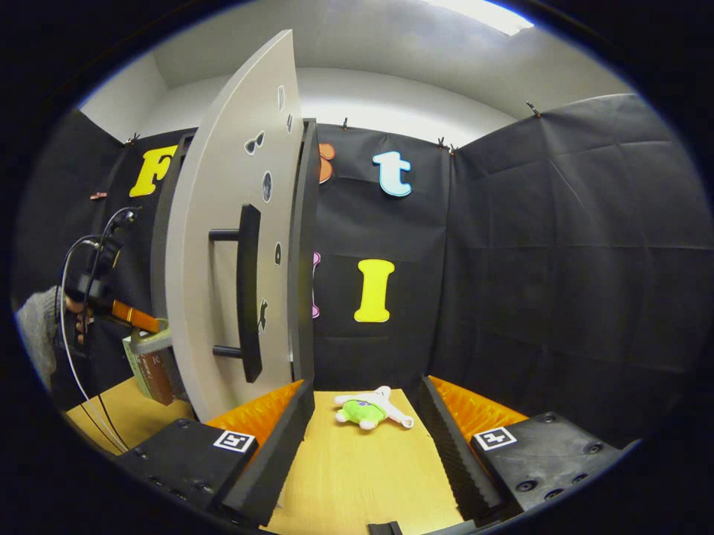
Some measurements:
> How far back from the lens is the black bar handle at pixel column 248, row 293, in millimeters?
approx. 151 mm
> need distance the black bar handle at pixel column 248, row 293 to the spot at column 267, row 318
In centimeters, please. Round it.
approx. 16 cm
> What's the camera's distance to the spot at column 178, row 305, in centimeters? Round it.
approx. 11 cm
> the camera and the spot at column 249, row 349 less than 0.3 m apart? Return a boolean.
true
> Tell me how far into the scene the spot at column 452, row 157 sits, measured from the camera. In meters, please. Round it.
approx. 1.00 m
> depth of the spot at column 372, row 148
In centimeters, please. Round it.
approx. 94 cm
